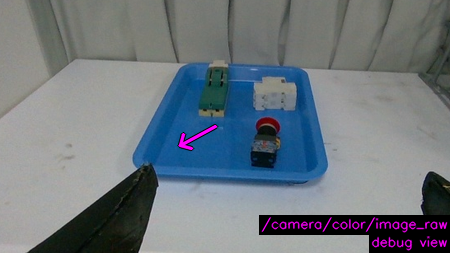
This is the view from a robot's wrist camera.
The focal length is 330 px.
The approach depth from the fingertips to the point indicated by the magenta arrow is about 0.33 meters.
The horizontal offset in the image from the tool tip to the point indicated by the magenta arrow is 0.12 meters to the left.
